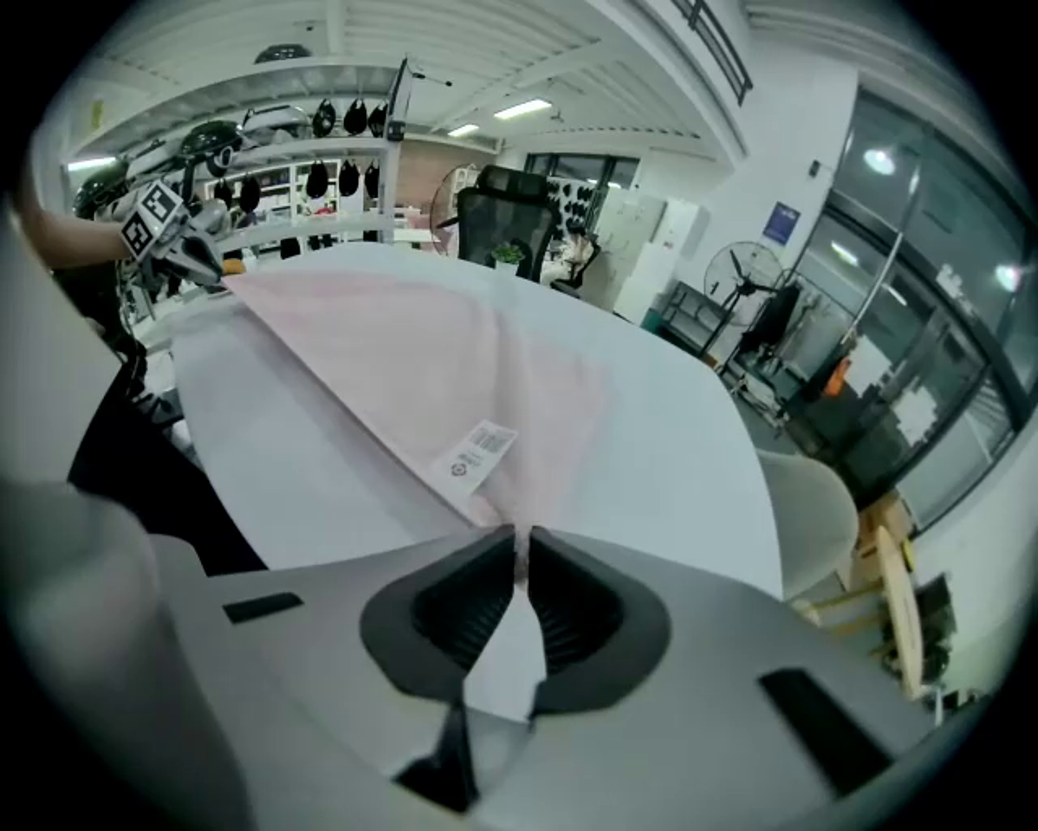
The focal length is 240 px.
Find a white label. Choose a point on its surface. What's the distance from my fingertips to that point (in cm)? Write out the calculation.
Where the fingertips would meet: pixel (506, 527), depth: about 10.7 cm
White label: pixel (463, 468), depth: about 17.1 cm
Ahead = object depth - fingertip depth = 17.1 - 10.7 = 6.4 cm
Right of the fingertips: about -3.5 cm
Down from the fingertips: about -1.3 cm
Distance = sqrt(ahead^2 + right^2 + down^2) = sqrt(6.4^2 + (-3.5)^2 + (-1.3)^2) = 7.4 cm
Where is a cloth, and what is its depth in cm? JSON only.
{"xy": [424, 362], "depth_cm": 24.3}
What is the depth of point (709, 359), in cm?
256.7
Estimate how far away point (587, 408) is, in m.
0.28
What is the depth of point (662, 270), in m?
2.40
